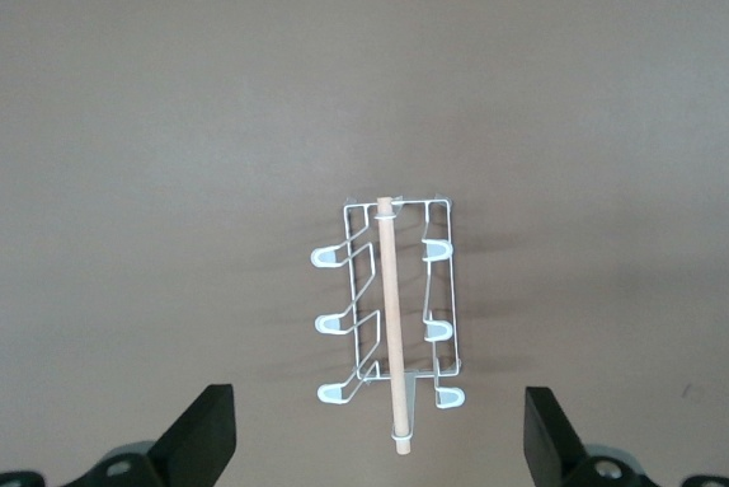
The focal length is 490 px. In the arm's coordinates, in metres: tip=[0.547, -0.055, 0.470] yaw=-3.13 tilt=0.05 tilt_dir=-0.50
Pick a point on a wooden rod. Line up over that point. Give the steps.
Wooden rod: pixel (385, 204)
Going straight down, the gripper lands at: (419, 254)
Offset right in the image ≈ -0.024 m
Offset up in the image ≈ 0.067 m
Image right, in the arm's axes = (cos(yaw), sin(yaw)) = (cos(-3.13), sin(-3.13)) = (-1.000, -0.012)
Image up, in the arm's axes = (-sin(yaw), cos(yaw)) = (0.012, -1.000)
Move = offset right × image right + offset up × image up = -0.024 × (-1.000, -0.012) + 0.067 × (0.012, -1.000) = (0.025, -0.067) m
Target = tip + move = (0.547, -0.055) + (0.025, -0.067) = (0.572, -0.122) m
Length of the move = √(0.025² + (-0.067)²) = 0.072 m
Already lined up (within 0.02 m)? 0.072 ≥ 0.02, so no
